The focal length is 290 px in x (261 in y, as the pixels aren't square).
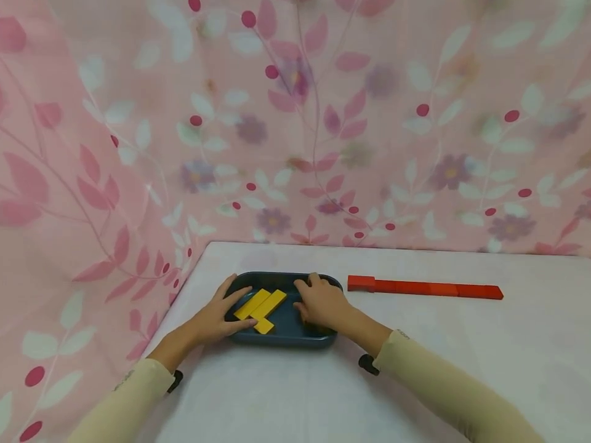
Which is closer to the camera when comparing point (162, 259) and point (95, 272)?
point (95, 272)

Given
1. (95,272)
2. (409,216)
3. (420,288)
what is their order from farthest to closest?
(409,216), (420,288), (95,272)

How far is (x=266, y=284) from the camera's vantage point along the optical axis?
2.153 ft

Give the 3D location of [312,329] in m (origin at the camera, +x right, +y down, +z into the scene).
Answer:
(0.034, 0.233, 0.559)

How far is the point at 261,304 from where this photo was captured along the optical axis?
2.037 feet

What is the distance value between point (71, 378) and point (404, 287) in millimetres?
605

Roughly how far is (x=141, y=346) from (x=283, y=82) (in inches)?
24.07

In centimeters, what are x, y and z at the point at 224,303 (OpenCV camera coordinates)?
(-13.9, 17.9, 56.7)

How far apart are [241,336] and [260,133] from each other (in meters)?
0.452

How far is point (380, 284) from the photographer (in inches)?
24.98

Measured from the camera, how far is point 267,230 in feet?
2.581

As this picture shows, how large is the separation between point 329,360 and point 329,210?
0.363 meters

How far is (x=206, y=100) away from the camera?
57.0 centimetres

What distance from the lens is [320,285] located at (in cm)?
55.5

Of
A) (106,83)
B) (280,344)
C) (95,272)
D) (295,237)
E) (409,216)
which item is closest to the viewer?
(95,272)

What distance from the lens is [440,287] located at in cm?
63.0

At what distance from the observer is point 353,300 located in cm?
63.6

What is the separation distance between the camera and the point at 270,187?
69.4cm

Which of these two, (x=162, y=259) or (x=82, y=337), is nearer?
(x=82, y=337)

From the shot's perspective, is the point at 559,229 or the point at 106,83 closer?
the point at 106,83

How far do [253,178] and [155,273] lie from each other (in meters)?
0.309

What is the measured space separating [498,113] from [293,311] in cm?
57.5

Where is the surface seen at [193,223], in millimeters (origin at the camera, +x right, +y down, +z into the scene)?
(-261, 5, 745)
